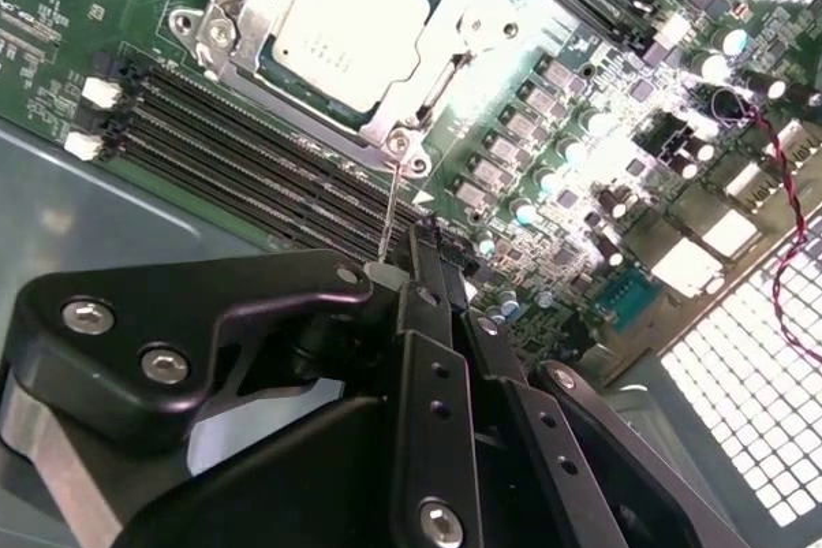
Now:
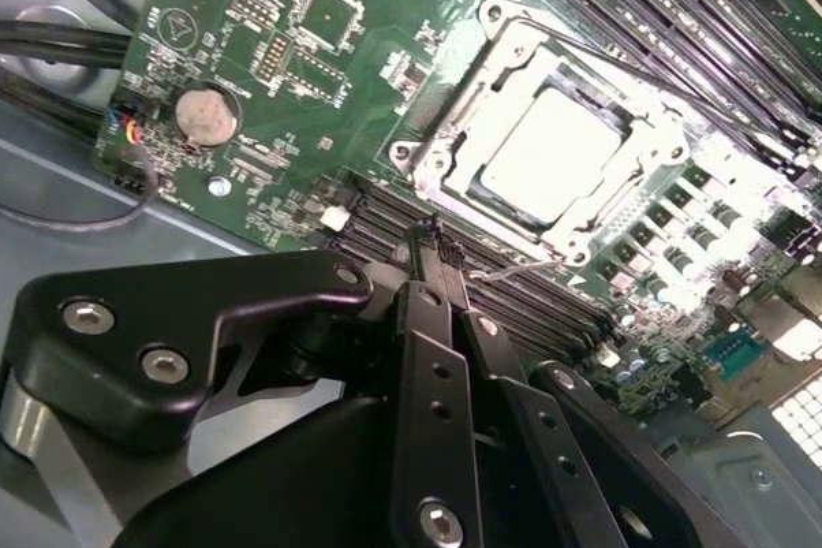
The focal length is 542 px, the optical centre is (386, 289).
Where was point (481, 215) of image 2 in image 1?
[288, 105]
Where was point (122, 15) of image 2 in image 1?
out of view
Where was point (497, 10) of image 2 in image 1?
out of view
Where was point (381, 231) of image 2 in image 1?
[177, 123]
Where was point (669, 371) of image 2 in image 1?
[559, 321]
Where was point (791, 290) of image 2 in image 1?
[679, 214]
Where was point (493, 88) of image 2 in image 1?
out of view
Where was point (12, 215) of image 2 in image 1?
out of view
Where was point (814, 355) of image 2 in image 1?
[705, 290]
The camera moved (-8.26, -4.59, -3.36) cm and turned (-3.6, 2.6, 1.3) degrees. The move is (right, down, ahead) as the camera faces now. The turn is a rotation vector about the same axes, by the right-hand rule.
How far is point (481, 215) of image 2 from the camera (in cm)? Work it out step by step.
In image 1: (288, 105)
Lens distortion: small
With the camera's turn undone = (288, 105) rotated by (3.6, -2.6, -1.3) degrees = (255, 67)
Parallax in x = 255 - 481 = -226 px
Pixels from centre = 255 - 386 = -131 px
Depth = (focal length * move right - pixels from centre * move ahead) / parallax = (542 * (-8.26) - (-131) * (-3.36)) / (-226) = (-4476.92 - 440.16) / (-226) = -4917.08 / (-226) = 21.8 cm
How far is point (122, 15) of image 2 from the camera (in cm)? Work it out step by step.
In image 1: out of view, so can't triangulate
Depth by eye ~ 18.1 cm
